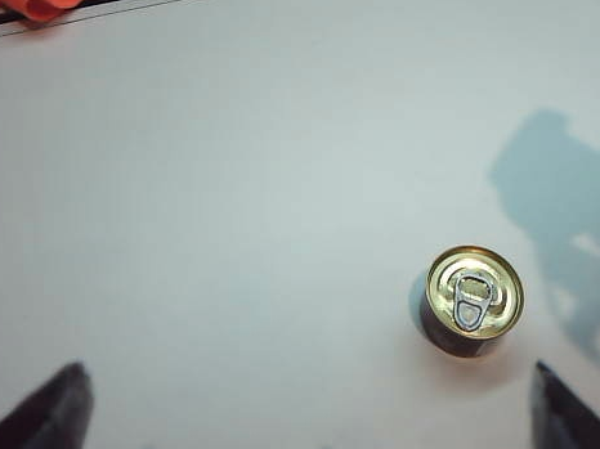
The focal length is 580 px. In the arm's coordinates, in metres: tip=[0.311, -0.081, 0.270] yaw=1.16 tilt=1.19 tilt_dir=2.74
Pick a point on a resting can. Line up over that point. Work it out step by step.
Resting can: pixel (471, 297)
Where the gripper would land: below the picture
Gap right in the picture ≈ 0.068 m
Gap up in the picture ≈ 0.112 m
Picture right, in the arm's axes = (cos(yaw), sin(yaw)) = (cos(1.16), sin(1.16)) = (0.399, 0.917)
Picture up, in the arm's axes = (-sin(yaw), cos(yaw)) = (-0.917, 0.399)
Move = gap right × picture right + gap up × picture up = 0.068 × (0.399, 0.917) + 0.112 × (-0.917, 0.399) = (-0.076, 0.107) m
New position = tip + move = (0.311, -0.081) + (-0.076, 0.107) = (0.235, 0.026) m
Distance to move = √((-0.076)² + 0.107²) = 0.131 m
Lined up before the move (within 0.02 m)? 0.131 ≥ 0.02, so no
